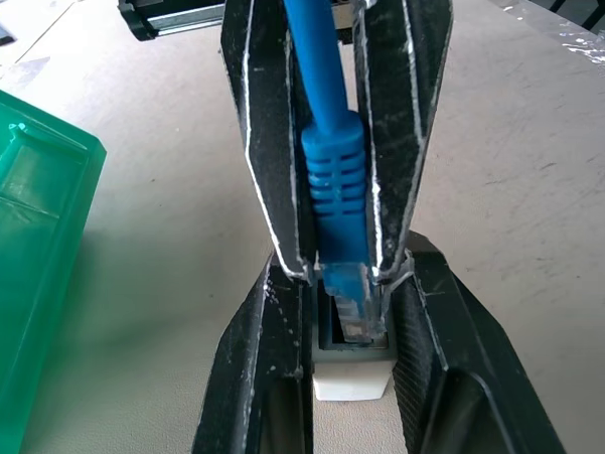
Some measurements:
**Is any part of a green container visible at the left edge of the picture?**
Yes, it is.

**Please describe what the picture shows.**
Black gripper fingers hold a blue cable by its plug at the opening of a small white and grey connector, which is held between another pair of black fingers above a light-coloured surface.

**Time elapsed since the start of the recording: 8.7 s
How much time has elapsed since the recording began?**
8.7 s

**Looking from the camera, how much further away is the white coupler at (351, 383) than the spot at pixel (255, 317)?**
21 millimetres

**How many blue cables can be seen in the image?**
There is one blue cable.

